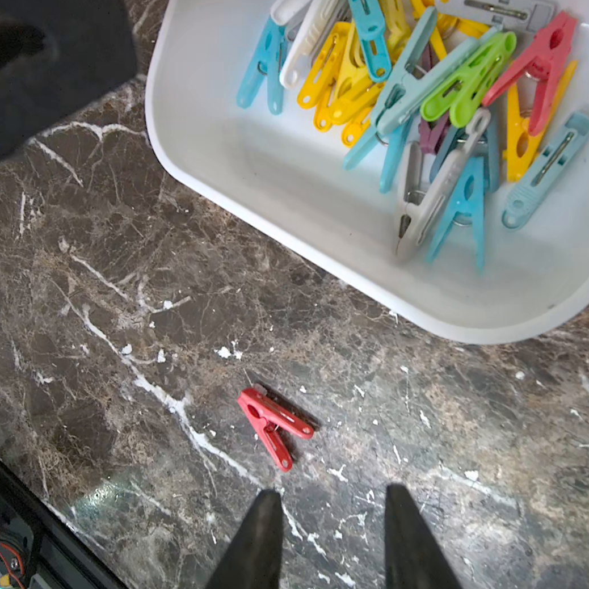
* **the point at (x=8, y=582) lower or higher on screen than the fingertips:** lower
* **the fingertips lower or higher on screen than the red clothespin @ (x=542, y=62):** lower
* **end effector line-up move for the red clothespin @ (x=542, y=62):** 9.7 cm right, then 9.7 cm up
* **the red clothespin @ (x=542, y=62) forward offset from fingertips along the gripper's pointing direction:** 14.2 cm
